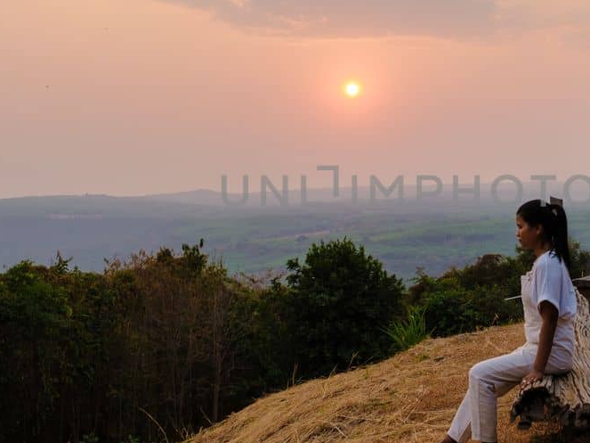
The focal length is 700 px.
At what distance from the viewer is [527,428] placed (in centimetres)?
422

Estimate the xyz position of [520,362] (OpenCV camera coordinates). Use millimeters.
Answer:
(1214, 760, 3657)

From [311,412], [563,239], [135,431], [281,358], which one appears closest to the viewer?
[563,239]

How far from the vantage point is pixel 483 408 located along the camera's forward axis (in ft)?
12.4

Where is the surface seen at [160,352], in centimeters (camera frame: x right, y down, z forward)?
(-382, 387, 2221)

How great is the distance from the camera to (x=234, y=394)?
852 inches

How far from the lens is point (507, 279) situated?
20.8m

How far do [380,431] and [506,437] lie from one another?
1355 millimetres

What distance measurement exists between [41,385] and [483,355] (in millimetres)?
15615

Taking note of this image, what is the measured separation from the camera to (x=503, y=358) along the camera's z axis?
3.72 metres

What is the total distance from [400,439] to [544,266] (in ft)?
6.73

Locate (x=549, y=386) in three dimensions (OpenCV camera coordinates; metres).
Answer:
(1.31, 0.85, 3.47)

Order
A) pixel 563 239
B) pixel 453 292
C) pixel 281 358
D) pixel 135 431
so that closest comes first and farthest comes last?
pixel 563 239 → pixel 453 292 → pixel 281 358 → pixel 135 431

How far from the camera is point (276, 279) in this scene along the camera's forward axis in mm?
21609

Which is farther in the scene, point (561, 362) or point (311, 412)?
point (311, 412)

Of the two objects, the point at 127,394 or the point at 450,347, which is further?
the point at 127,394

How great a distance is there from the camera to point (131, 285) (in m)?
23.1

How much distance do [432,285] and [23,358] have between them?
40.4 feet

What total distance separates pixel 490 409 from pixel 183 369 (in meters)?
19.2

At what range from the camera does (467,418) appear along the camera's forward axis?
396cm

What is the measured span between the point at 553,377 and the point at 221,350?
18.9m

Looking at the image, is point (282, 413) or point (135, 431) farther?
point (135, 431)

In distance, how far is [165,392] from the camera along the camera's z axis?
22004 mm
